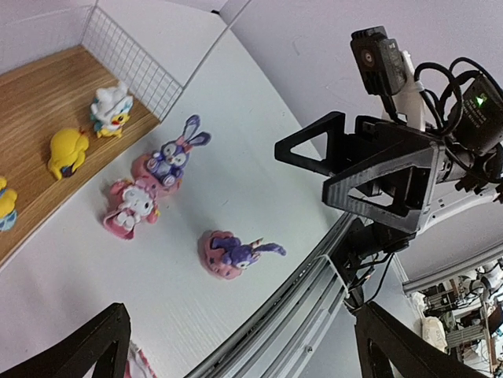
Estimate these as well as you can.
Input: A vertical partition drawn in the image halfway between the small yellow toy at column 68, row 142 and the purple bunny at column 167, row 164 splits the picture in two. Which part holds the purple bunny: left or right?
A: left B: right
Output: B
Input: To touch the purple bunny, would the camera have to travel farther than the small yellow toy at column 68, row 142 is from it?
A: no B: yes
Output: B
Input: When the purple bunny is dragged toward the photo's centre, which side of it trails, right or left?
A: right B: left
Output: B
Input: With a left-right mirroring error, which side of the gripper would the small yellow toy at column 68, row 142 show up on in the camera image, right or left?
A: right B: left
Output: A
Input: Were the two exactly the same model, which would appear bigger in this gripper's view, the purple bunny or the small yellow toy at column 68, row 142?
A: the small yellow toy B: the purple bunny
Output: A
